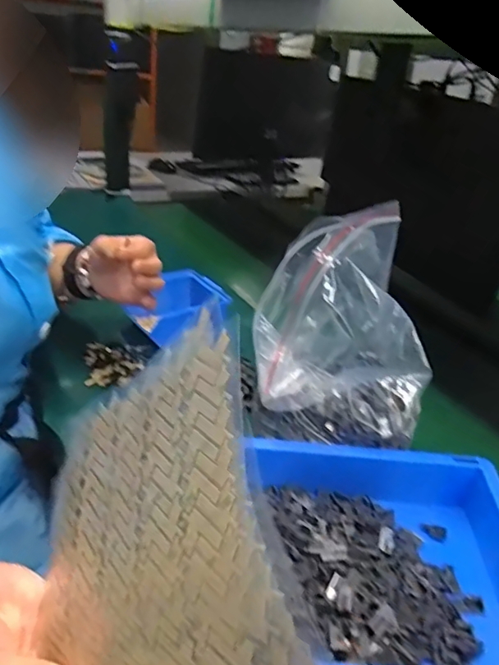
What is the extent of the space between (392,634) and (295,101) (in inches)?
56.23

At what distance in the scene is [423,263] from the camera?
980mm

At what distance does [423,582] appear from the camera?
415 millimetres

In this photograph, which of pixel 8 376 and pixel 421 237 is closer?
pixel 8 376

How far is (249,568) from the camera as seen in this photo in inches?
7.41

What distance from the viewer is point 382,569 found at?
42.1 cm

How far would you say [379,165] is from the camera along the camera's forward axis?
0.958 metres

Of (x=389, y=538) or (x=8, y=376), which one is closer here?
(x=389, y=538)

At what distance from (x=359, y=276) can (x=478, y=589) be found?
0.273m

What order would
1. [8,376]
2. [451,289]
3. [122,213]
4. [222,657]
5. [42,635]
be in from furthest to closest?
1. [122,213]
2. [451,289]
3. [8,376]
4. [42,635]
5. [222,657]

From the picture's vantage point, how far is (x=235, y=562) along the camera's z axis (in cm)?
19.3

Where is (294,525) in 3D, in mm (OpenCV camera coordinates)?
(37, 161, 440)

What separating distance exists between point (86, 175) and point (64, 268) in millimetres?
873

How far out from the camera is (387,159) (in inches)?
36.95

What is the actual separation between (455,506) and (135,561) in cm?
35.1

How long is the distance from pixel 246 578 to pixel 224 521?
2.2 cm

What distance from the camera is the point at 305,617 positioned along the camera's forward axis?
384 mm

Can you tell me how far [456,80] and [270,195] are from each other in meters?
0.768

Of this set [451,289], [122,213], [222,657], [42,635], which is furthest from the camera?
[122,213]

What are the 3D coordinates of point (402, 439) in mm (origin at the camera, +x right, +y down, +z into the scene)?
(146, 102, 504)

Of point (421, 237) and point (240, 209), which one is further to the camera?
point (240, 209)

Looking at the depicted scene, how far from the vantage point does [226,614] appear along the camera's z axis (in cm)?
19.3

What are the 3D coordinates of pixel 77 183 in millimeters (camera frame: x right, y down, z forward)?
(-461, -400, 1412)
